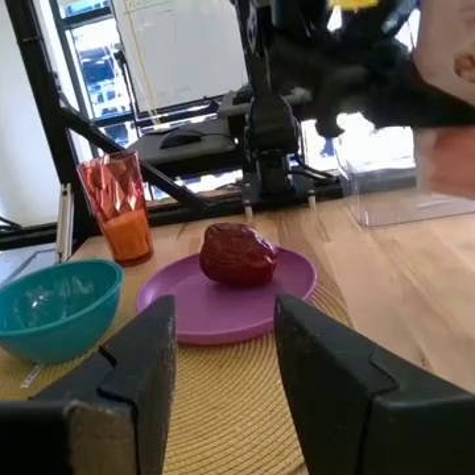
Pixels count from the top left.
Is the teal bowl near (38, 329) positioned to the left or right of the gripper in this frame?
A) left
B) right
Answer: A
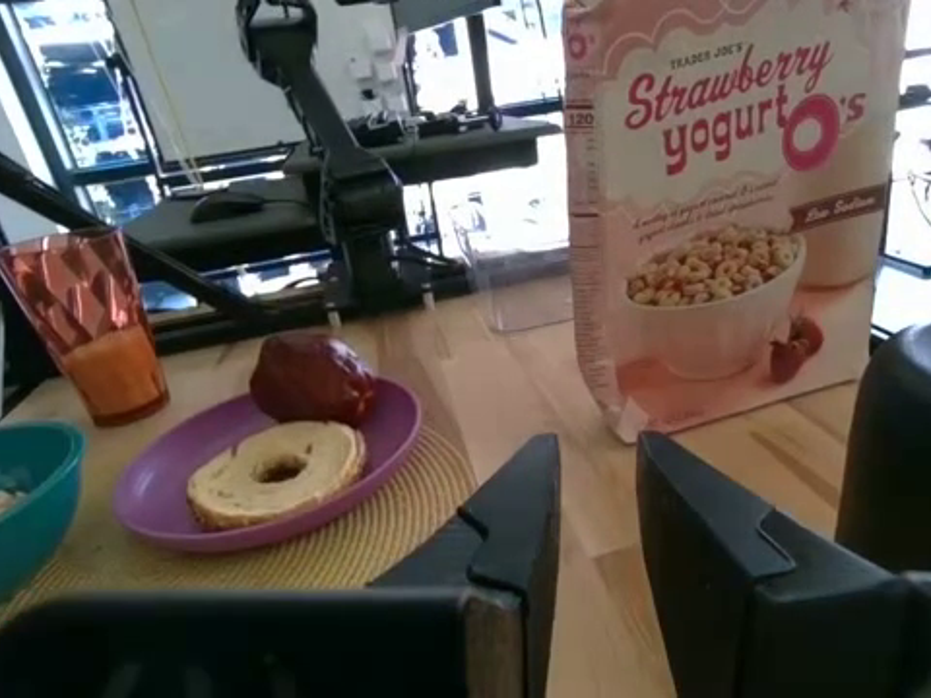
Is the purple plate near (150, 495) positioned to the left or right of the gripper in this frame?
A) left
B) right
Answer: A
